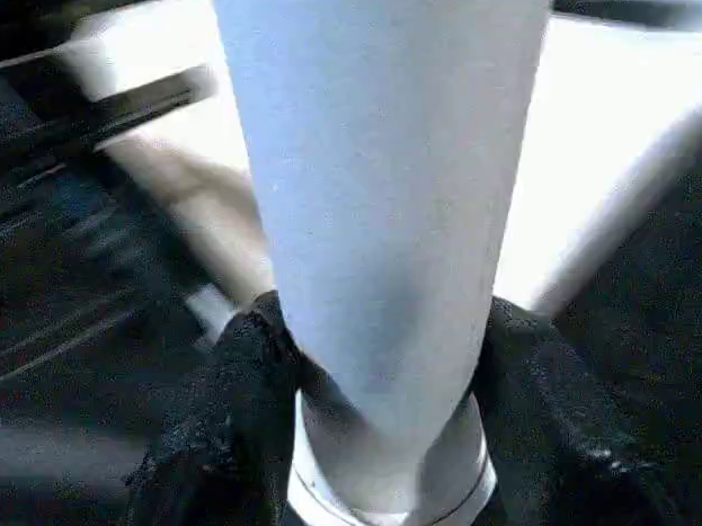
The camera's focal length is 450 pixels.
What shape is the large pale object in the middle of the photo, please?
Long and rounded, like a tube
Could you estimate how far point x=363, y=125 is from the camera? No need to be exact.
about 53 mm
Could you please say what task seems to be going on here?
The gripper seems to be holding or moving a large pale tube-like object, though the exact purpose isn't clear.
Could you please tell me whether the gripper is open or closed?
The gripper's dark fingers appear to be partly open, with a pale object between them.
